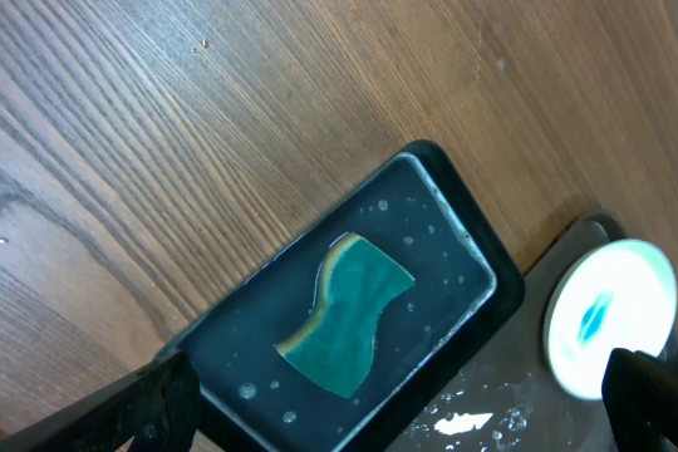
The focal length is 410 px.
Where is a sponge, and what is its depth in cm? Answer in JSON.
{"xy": [352, 315], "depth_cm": 32.5}
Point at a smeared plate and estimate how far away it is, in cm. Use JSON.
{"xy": [614, 315], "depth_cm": 48.0}
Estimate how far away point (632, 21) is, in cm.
45.4
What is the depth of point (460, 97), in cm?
37.6
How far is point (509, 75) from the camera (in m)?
0.396
